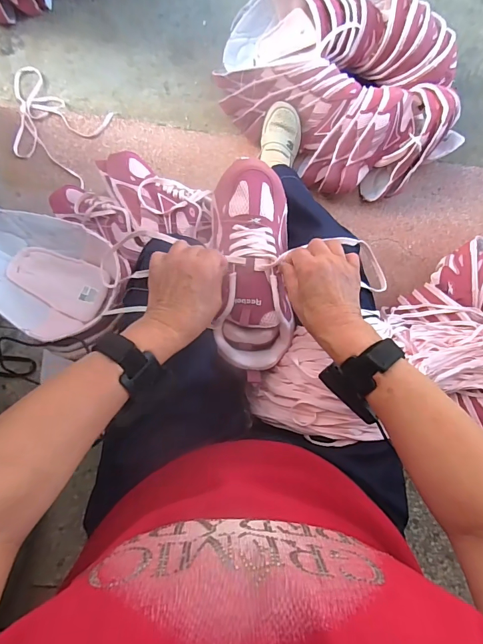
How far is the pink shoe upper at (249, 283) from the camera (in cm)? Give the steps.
Opposite edges: (250, 158), (253, 382)
Real span ≈ 27.6 cm
Span in the image = √((253 - 250)² + (382 - 158)²) = 224 px
Focal length ≈ 400 px
Depth = focal length × real span / span in the image = 400 × 27.6 / 224 = 49.3 cm
